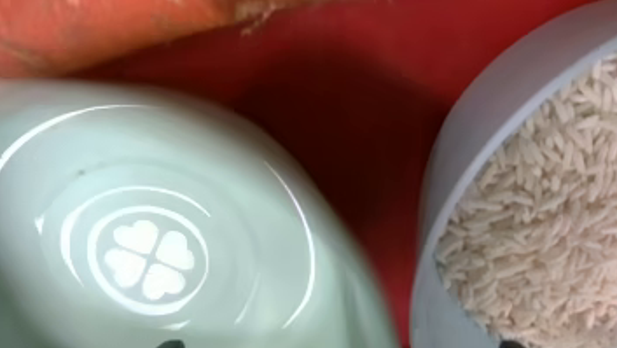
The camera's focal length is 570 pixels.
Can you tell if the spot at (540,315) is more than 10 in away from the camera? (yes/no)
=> No
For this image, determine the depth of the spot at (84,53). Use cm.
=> The camera is 11 cm from the spot at (84,53).
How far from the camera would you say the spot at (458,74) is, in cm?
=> The depth is 13 cm.
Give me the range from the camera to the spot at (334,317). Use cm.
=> It's 13 cm away.
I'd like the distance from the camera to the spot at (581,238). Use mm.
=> It's roughly 139 mm from the lens.
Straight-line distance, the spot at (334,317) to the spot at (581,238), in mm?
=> Around 65 mm, point to point.
